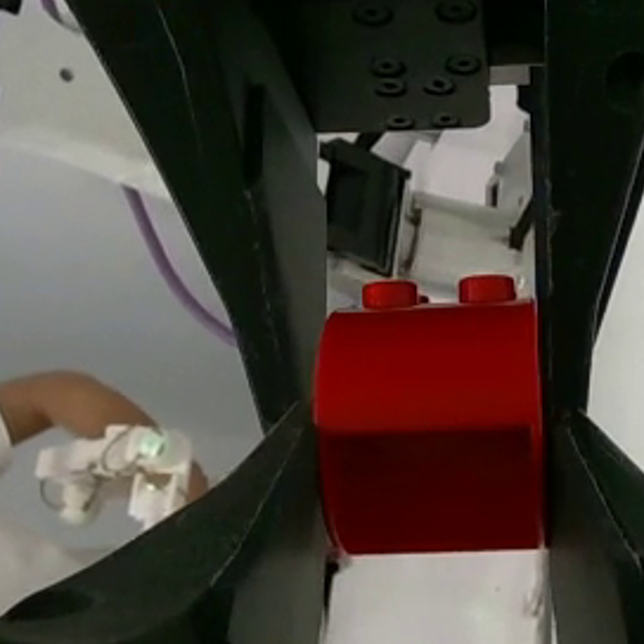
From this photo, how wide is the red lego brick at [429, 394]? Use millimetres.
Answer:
31 millimetres.
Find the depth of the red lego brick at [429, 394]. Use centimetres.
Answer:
13.1 centimetres.
